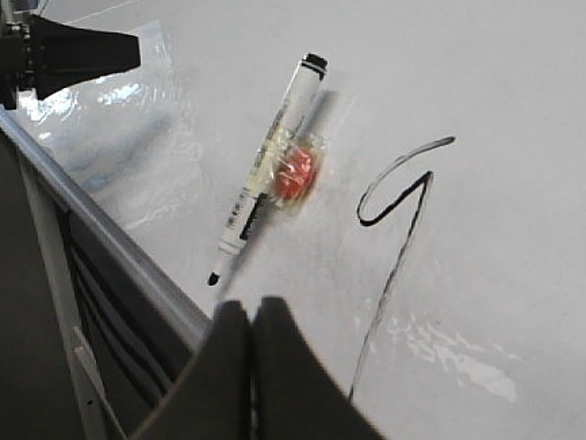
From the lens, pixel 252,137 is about 415 millimetres away.
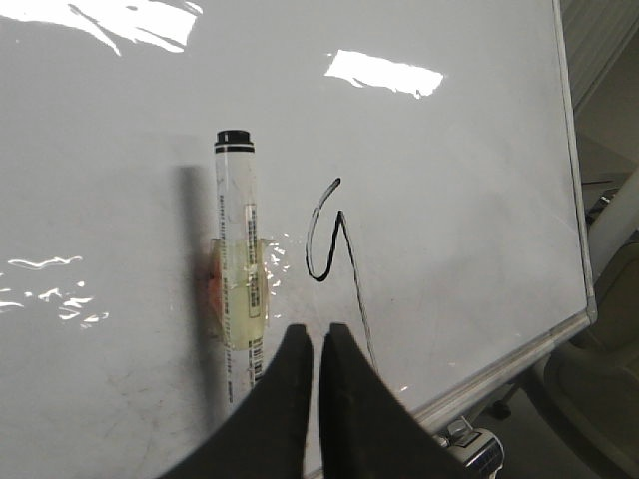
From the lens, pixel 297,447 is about 68 millimetres away.
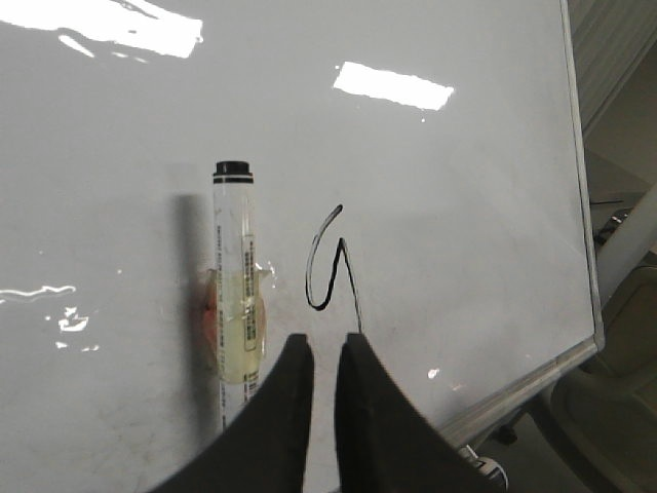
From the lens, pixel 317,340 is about 256 millimetres away.
